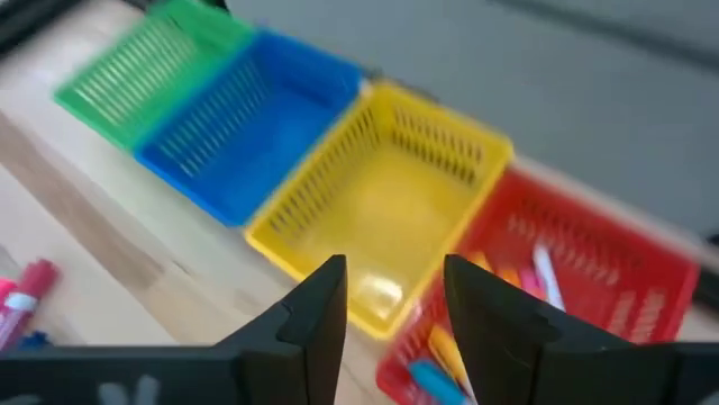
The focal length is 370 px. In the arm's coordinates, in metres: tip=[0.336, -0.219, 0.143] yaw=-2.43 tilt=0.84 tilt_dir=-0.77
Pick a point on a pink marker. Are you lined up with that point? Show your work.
Pink marker: at (38, 277)
Going straight down, the gripper lands at: (398, 322)
Offset right in the image ≈ -0.278 m
Offset up in the image ≈ 0.044 m
Image right, in the arm's axes = (cos(yaw), sin(yaw)) = (cos(-2.43), sin(-2.43)) = (-0.757, -0.653)
Image up, in the arm's axes = (-sin(yaw), cos(yaw)) = (0.653, -0.757)
Move = offset right · image right + offset up · image up = -0.278 · (-0.757, -0.653) + 0.044 · (0.653, -0.757) = (0.239, 0.148) m
Target = tip + move = (0.336, -0.219) + (0.239, 0.148) = (0.575, -0.071) m
Length of the move = √(0.239² + 0.148²) = 0.281 m
Lined up (within 0.02 m)? 0.281 ≥ 0.02, so no
